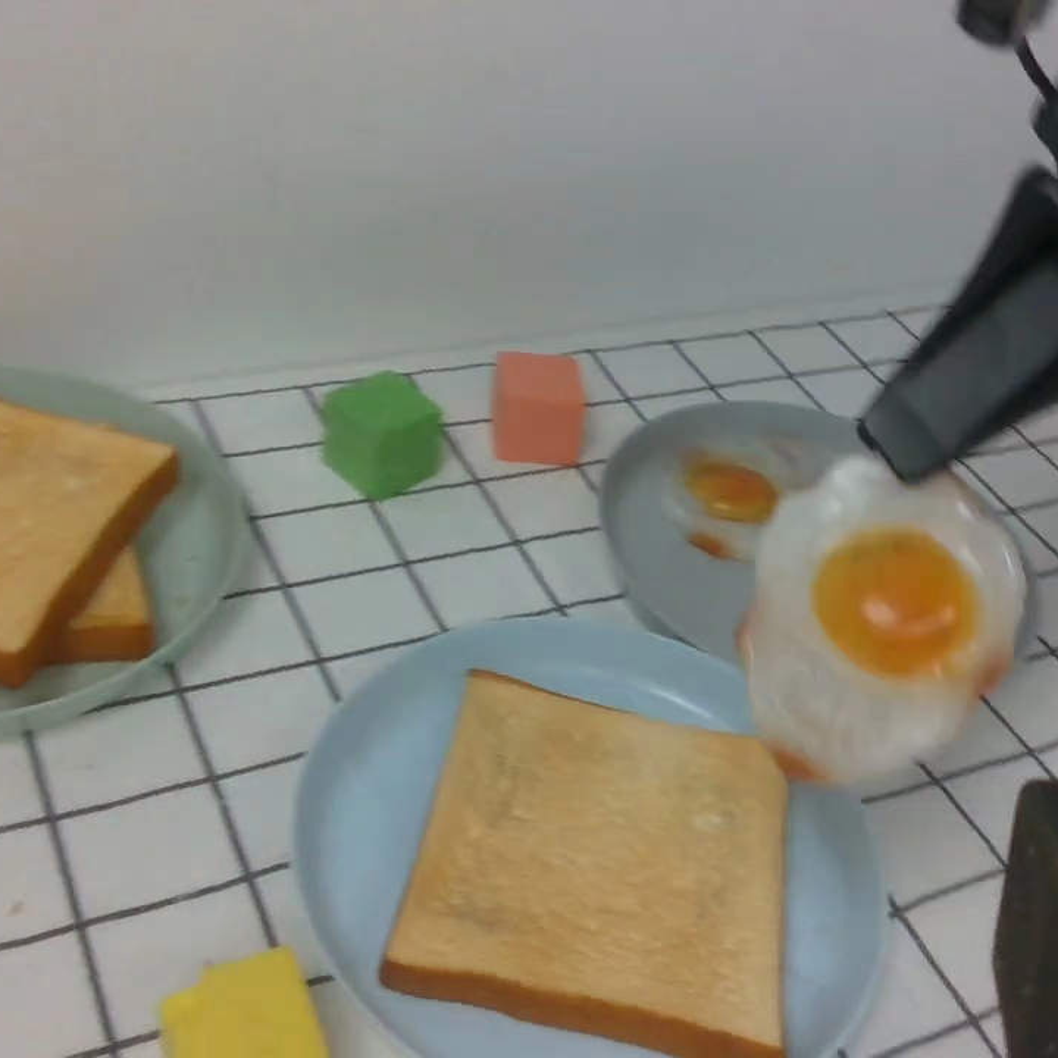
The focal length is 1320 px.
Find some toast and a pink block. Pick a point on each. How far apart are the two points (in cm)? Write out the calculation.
Toast: at (594, 916), depth ≈ 40.2 cm
Pink block: at (535, 379), depth ≈ 59.7 cm
Gap across the image ≈ 18.9 cm
Depth gap = 59.7 − 40.2 = 19.5 cm
Distance = √(gap across the image² + depth gap²) = √(18.9² + 19.5²) = 27.2 cm
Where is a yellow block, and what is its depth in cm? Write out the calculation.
Location: (254, 997)
Edge pixels: (162, 1002), (310, 1002)
Span in the image = 310 − 162 = 148 px
Real span ≈ 3.7 cm
Depth = focal length × real span ÷ span in the image = 1320 × 3.7 ÷ 148 = 33.0 cm
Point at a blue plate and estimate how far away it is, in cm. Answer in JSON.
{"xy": [600, 663], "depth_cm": 50.7}
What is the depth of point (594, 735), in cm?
45.9
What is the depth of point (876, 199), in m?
0.733
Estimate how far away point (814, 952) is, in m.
0.431
